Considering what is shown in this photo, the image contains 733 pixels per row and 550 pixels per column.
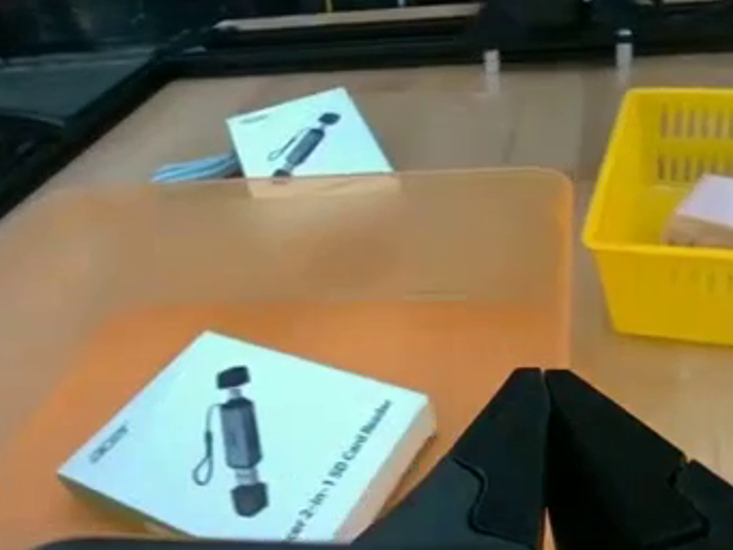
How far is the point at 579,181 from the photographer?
40.7cm

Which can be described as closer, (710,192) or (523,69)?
(710,192)

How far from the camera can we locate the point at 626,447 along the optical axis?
0.242 ft

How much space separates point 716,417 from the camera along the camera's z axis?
248mm

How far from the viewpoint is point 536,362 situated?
0.956 ft

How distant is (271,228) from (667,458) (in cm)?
28.5

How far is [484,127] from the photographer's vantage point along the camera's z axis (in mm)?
488

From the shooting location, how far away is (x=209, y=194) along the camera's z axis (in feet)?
1.124

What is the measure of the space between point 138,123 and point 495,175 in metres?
0.401

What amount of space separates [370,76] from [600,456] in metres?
0.571

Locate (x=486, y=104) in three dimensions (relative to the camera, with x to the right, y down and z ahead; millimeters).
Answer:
(92, -130, 522)

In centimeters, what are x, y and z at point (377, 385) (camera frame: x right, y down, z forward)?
(0.5, 4.3, 27.4)

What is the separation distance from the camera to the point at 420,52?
0.606 meters

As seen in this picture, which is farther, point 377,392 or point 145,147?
point 145,147

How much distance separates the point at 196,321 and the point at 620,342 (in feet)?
0.679

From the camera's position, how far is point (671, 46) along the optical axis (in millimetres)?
532

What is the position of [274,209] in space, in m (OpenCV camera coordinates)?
(-0.042, -0.031, 0.337)

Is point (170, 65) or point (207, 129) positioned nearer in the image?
point (207, 129)

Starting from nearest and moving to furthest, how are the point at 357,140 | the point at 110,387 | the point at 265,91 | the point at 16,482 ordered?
the point at 16,482, the point at 110,387, the point at 357,140, the point at 265,91

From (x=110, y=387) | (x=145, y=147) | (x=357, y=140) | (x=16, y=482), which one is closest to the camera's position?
(x=16, y=482)

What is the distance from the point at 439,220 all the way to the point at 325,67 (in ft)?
1.193

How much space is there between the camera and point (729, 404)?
0.252 metres

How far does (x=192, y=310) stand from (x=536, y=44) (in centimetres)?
36.2
